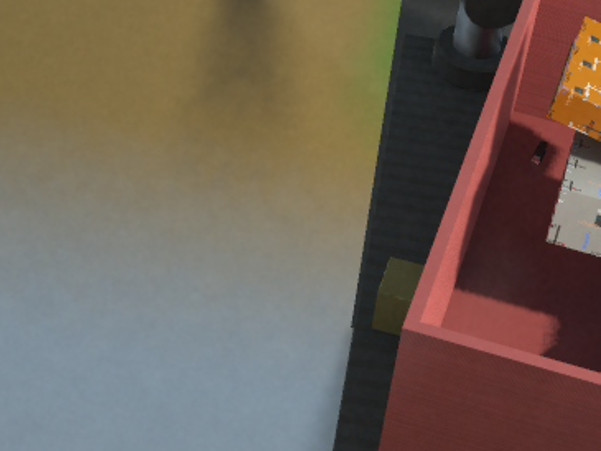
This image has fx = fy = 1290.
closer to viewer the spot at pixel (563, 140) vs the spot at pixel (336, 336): The spot at pixel (563, 140).
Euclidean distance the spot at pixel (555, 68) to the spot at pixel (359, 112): 1.07 m.
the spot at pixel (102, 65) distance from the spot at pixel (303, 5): 0.47 m.
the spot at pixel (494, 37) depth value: 1.52 m.
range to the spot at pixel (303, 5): 2.77 m.
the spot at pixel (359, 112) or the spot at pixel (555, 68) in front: The spot at pixel (555, 68).
